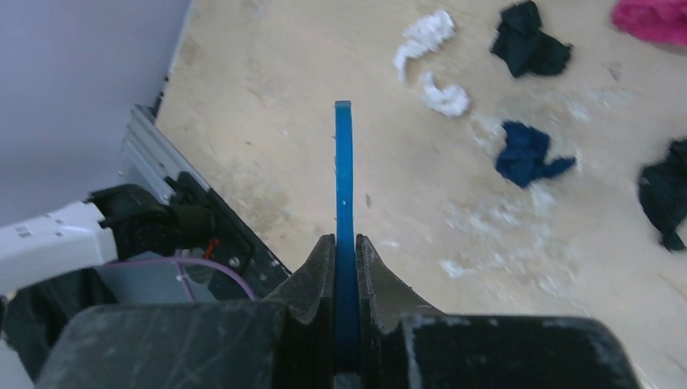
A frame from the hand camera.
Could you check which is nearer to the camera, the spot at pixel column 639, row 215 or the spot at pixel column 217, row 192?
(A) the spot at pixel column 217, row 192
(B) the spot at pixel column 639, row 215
(B) the spot at pixel column 639, row 215
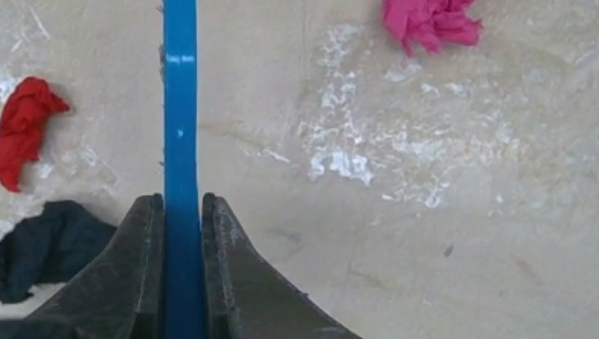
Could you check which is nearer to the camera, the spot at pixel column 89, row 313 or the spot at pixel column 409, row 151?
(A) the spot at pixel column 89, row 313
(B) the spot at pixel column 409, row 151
(A) the spot at pixel column 89, row 313
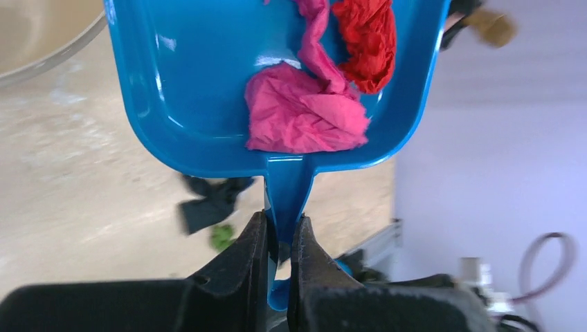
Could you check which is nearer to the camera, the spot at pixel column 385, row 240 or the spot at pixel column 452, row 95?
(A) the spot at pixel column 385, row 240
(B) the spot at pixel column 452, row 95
(B) the spot at pixel column 452, row 95
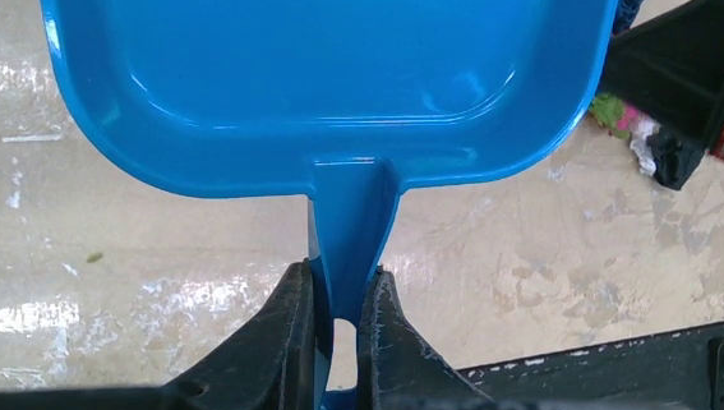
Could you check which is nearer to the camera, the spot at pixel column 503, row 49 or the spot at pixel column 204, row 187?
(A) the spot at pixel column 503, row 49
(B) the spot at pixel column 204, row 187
(B) the spot at pixel column 204, row 187
